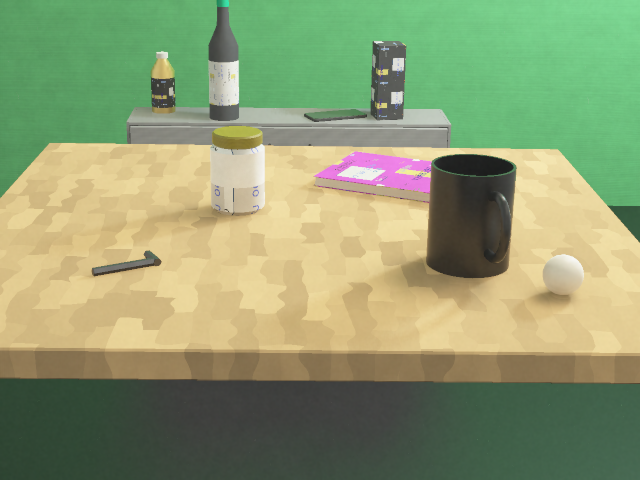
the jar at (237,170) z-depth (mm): 1244
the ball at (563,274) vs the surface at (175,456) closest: ball at (563,274)
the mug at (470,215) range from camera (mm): 1069
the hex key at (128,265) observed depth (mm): 1093
